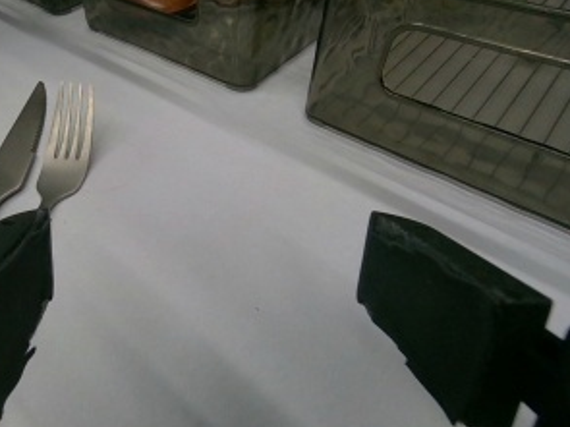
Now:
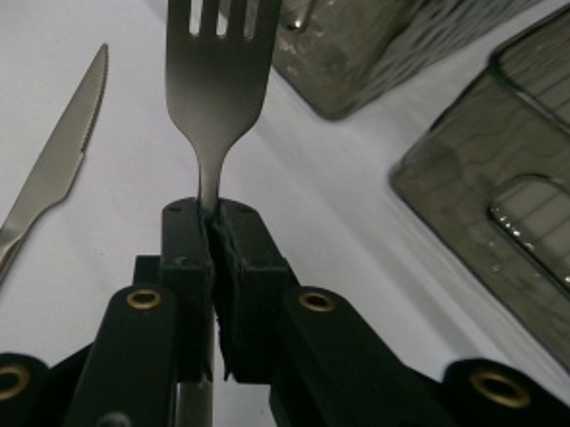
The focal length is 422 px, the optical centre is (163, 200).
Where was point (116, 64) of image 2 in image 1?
[54, 92]
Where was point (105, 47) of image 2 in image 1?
[41, 83]
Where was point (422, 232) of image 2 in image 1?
[347, 143]
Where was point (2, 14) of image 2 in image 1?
out of view
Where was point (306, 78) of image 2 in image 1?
[214, 61]
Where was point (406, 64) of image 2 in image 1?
[288, 35]
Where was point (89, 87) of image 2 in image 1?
[31, 112]
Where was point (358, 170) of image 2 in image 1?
[279, 116]
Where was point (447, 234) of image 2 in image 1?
[367, 136]
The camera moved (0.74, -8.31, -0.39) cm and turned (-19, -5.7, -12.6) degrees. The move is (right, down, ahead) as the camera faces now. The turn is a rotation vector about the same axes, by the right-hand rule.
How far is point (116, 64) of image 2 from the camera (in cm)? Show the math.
Same point in image 1: (54, 92)
Lens distortion: small
Corrected for the turn = (54, 92) rotated by (19, 5.7, 12.6) degrees = (130, -94)
Shift in y = -94 - 64 = -158 px
Pixels from centre = -94 - 200 = -294 px
Depth = (focal length * move down - pixels from centre * move ahead) / shift = (422 * (-8.31) - (-294) * (-0.39)) / (-158) = (-3506.82 - 114.66) / (-158) = -3621.48 / (-158) = 22.9 cm
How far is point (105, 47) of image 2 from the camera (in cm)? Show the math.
Same point in image 1: (41, 83)
Lens distortion: small
Corrected for the turn = (41, 83) rotated by (19, 5.7, 12.6) degrees = (118, -109)
Shift in y = -109 - 47 = -156 px
Pixels from centre = -109 - 200 = -309 px
Depth = (focal length * move down - pixels from centre * move ahead) / shift = (422 * (-8.31) - (-309) * (-0.39)) / (-156) = (-3506.82 - 120.51) / (-156) = -3627.33 / (-156) = 23.3 cm
